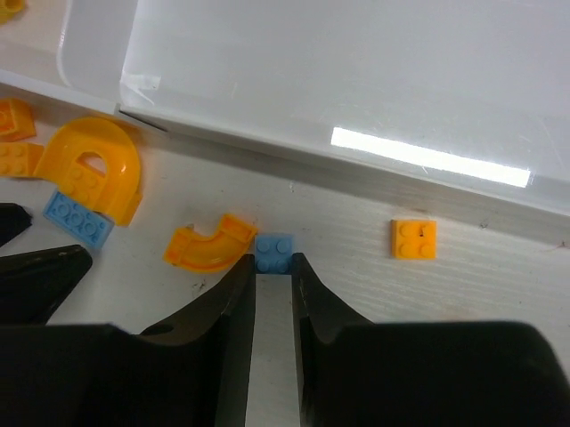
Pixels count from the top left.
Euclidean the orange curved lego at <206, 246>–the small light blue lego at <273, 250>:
1.2in
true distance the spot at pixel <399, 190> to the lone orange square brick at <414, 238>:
0.9in
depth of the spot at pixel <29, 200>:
6.7in
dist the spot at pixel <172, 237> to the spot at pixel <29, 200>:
3.0in
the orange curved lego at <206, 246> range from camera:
6.1in
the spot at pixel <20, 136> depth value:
6.5in
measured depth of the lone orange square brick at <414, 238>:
5.6in
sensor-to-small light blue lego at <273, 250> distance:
5.8in
